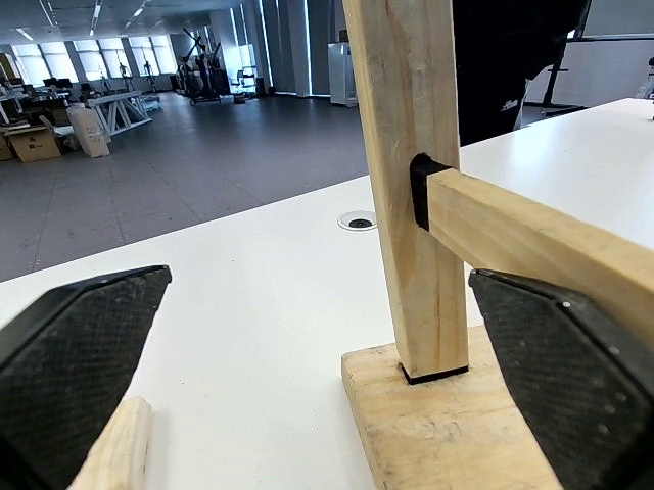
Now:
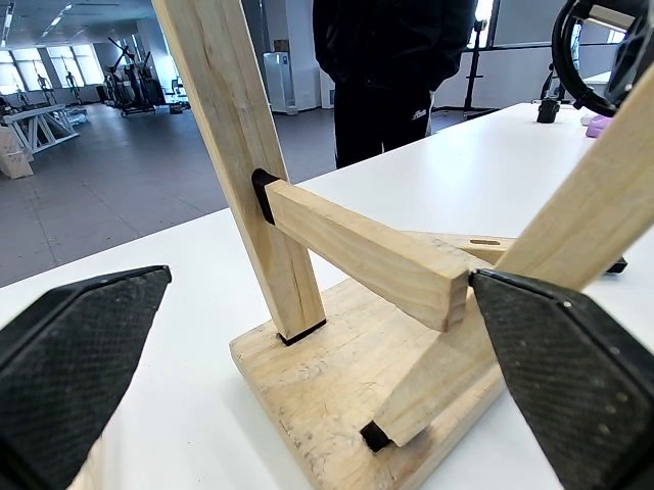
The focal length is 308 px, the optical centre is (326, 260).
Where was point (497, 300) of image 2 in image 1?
on the gripper
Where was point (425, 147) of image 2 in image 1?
[514, 142]
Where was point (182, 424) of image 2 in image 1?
[237, 462]
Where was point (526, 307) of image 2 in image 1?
on the gripper
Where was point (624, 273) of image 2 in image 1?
out of view
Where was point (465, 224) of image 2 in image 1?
hidden
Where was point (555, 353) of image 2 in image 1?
on the gripper
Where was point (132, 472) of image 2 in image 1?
out of view
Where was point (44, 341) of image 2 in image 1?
on the gripper
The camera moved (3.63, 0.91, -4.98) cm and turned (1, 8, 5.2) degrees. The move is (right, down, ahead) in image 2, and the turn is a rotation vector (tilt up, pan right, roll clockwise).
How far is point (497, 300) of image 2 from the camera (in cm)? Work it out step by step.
In image 1: it moves with the camera, so can't triangulate
Depth by eye ≈ 7.9 cm
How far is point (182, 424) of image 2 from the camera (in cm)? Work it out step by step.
In image 1: (237, 462)
Lens distortion: small
Without the rotation = (237, 462) rotated by (-1, -8, -5.2) degrees = (207, 490)
Disparity in y = 490 - 424 = 66 px
Pixels from centre = 490 - 260 = 230 px
Depth = (focal length × move down - pixels from centre × move ahead) / disparity = (308 × 0.91 - 230 × (-4.98)) / 66 = (280.28 - (-1145.4)) / 66 = 1425.68 / 66 = 21.6 cm
